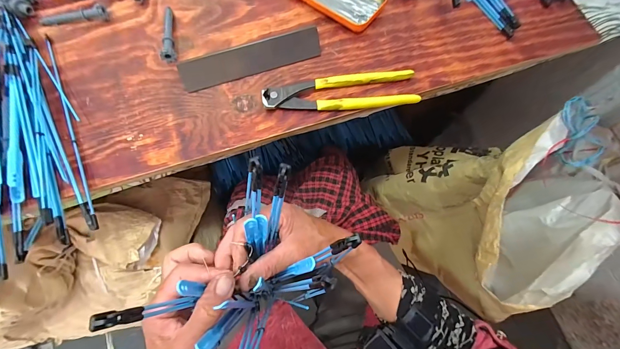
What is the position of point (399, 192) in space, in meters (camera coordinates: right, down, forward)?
(0.234, 0.047, 0.759)

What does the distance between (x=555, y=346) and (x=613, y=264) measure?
17.20 inches

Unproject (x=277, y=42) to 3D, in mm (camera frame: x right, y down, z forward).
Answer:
(-45, -182, 398)

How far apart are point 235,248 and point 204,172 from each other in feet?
2.175

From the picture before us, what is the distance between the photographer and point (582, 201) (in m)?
0.496

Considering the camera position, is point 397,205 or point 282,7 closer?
point 282,7

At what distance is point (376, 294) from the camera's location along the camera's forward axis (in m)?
0.335

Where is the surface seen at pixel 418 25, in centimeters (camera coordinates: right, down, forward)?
(16.2, -22.3, 43.3)

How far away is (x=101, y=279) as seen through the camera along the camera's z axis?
0.700 metres

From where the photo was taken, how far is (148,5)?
0.446 metres

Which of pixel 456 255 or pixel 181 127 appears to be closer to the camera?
pixel 181 127

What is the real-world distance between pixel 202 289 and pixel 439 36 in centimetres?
45.1

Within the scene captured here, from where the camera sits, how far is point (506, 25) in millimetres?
427

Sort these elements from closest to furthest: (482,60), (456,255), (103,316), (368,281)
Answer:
(103,316), (368,281), (482,60), (456,255)

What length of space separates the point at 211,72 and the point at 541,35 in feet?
1.582

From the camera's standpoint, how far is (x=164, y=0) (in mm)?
451

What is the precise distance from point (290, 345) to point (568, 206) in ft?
1.742

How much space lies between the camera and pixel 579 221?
48.3 cm

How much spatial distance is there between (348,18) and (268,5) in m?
0.126

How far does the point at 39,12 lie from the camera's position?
1.457 ft

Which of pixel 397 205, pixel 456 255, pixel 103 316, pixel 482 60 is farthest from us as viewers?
pixel 397 205

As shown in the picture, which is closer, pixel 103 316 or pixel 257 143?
pixel 103 316

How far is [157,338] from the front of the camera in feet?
0.787
